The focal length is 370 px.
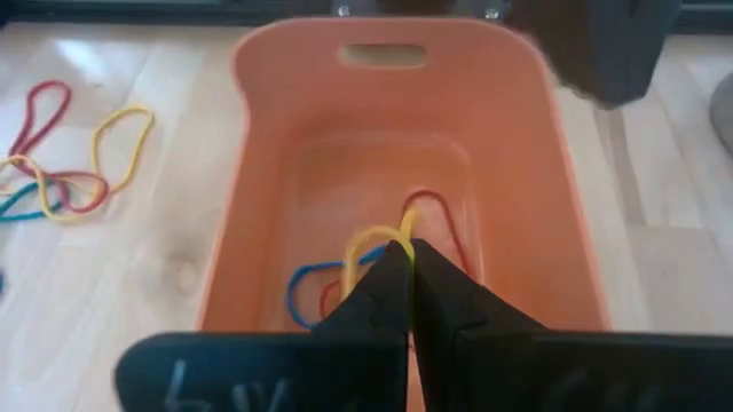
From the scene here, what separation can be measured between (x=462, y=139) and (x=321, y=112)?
8.8 cm

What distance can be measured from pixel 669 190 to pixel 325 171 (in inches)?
8.11

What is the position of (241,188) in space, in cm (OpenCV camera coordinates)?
(-6.1, -0.9, 18.1)

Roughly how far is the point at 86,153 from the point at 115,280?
0.099 metres

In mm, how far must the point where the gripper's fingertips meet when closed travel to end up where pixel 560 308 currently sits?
75

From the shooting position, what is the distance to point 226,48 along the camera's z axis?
291 millimetres

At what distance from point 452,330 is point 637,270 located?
0.189 m

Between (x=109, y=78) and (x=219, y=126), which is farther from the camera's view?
(x=109, y=78)

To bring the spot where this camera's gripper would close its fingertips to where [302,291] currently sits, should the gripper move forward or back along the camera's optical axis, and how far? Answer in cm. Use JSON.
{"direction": "forward", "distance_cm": 8.7}

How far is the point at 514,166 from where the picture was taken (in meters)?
0.189

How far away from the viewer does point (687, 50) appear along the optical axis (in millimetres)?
274

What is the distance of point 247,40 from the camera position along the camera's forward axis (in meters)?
0.174

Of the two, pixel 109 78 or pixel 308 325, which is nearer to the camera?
pixel 308 325

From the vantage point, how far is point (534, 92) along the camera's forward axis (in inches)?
6.72

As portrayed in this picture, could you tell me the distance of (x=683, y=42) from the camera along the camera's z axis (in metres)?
0.278

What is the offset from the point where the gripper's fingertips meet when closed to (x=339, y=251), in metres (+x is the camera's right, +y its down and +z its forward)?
(-0.025, 0.006, 0.098)

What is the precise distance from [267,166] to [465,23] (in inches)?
5.00

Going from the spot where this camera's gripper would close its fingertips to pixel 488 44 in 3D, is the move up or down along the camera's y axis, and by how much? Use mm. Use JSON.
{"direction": "up", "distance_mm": 97}

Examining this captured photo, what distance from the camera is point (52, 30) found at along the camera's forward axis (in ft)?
1.012

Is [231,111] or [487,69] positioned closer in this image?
[487,69]

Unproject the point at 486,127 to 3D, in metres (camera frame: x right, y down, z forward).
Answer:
(0.069, -0.045, 0.214)

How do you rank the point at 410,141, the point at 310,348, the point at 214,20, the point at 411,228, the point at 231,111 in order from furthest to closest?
the point at 214,20, the point at 231,111, the point at 410,141, the point at 411,228, the point at 310,348

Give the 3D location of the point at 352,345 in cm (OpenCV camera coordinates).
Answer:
(-0.1, 1.3, 3.5)

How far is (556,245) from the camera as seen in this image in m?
0.149

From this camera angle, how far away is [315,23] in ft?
0.584

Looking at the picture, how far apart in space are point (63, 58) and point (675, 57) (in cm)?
46.6

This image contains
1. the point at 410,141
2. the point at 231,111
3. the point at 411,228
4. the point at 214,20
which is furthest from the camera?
the point at 214,20
